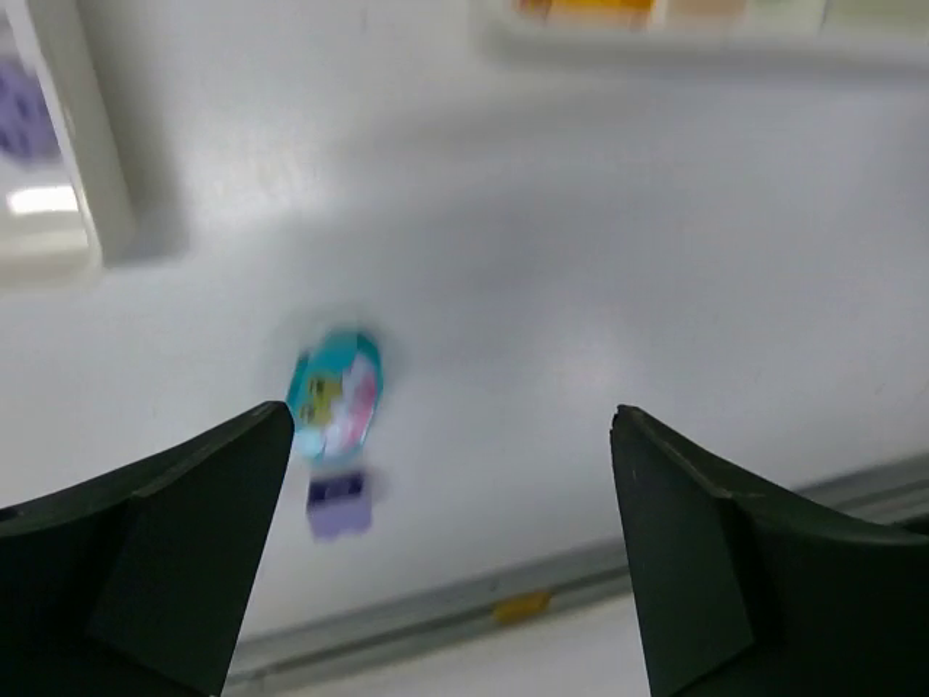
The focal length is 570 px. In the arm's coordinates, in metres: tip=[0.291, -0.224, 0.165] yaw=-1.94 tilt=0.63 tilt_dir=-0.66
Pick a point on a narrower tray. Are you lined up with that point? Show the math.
Narrower tray: pixel (66, 218)
Where the gripper would land if lowered vertically: (392, 303)
Error right in the picture ~ -0.145 m
Error up in the picture ~ 0.045 m
Picture right, in the arm's axes = (cos(yaw), sin(yaw)) = (cos(-1.94), sin(-1.94)) = (-0.361, -0.933)
Picture up, in the arm's axes = (-sin(yaw), cos(yaw)) = (0.933, -0.361)
Move = error right * picture right + error up * picture up = -0.145 * (-0.361, -0.933) + 0.045 * (0.933, -0.361) = (0.094, 0.119) m
Goal = tip + move = (0.291, -0.224) + (0.094, 0.119) = (0.385, -0.105) m
Distance to move = sqrt(0.094**2 + 0.119**2) = 0.152 m
Lined up (within 0.02 m)? 0.152 >= 0.02, so no
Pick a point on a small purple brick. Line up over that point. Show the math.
Small purple brick: pixel (338, 501)
Where the gripper would land if lowered vertically: (392, 303)
Error right in the picture ~ -0.032 m
Error up in the picture ~ -0.097 m
Picture right, in the arm's axes = (cos(yaw), sin(yaw)) = (cos(-1.94), sin(-1.94)) = (-0.361, -0.933)
Picture up, in the arm's axes = (-sin(yaw), cos(yaw)) = (0.933, -0.361)
Move = error right * picture right + error up * picture up = -0.032 * (-0.361, -0.933) + (-0.097) * (0.933, -0.361) = (-0.079, 0.065) m
Goal = tip + move = (0.291, -0.224) + (-0.079, 0.065) = (0.212, -0.159) m
Distance to move = sqrt((-0.079)**2 + 0.065**2) = 0.102 m
Already lined up (within 0.02 m)? 0.102 >= 0.02, so no
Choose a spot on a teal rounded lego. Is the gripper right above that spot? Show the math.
Teal rounded lego: pixel (337, 394)
Where the gripper would land if lowered vertically: (392, 303)
Error right in the picture ~ -0.030 m
Error up in the picture ~ -0.037 m
Picture right, in the arm's axes = (cos(yaw), sin(yaw)) = (cos(-1.94), sin(-1.94)) = (-0.361, -0.933)
Picture up, in the arm's axes = (-sin(yaw), cos(yaw)) = (0.933, -0.361)
Move = error right * picture right + error up * picture up = -0.030 * (-0.361, -0.933) + (-0.037) * (0.933, -0.361) = (-0.024, 0.041) m
Goal = tip + move = (0.291, -0.224) + (-0.024, 0.041) = (0.267, -0.183) m
Distance to move = sqrt((-0.024)**2 + 0.041**2) = 0.048 m
Lined up (within 0.02 m)? 0.048 >= 0.02, so no
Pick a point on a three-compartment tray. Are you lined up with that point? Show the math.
Three-compartment tray: pixel (725, 48)
Where the gripper would land if lowered vertically: (392, 303)
Error right in the picture ~ 0.170 m
Error up in the picture ~ 0.127 m
Picture right, in the arm's axes = (cos(yaw), sin(yaw)) = (cos(-1.94), sin(-1.94)) = (-0.361, -0.933)
Picture up, in the arm's axes = (-sin(yaw), cos(yaw)) = (0.933, -0.361)
Move = error right * picture right + error up * picture up = 0.170 * (-0.361, -0.933) + 0.127 * (0.933, -0.361) = (0.057, -0.204) m
Goal = tip + move = (0.291, -0.224) + (0.057, -0.204) = (0.348, -0.428) m
Distance to move = sqrt(0.057**2 + (-0.204)**2) = 0.212 m
Lined up (within 0.02 m)? 0.212 >= 0.02, so no
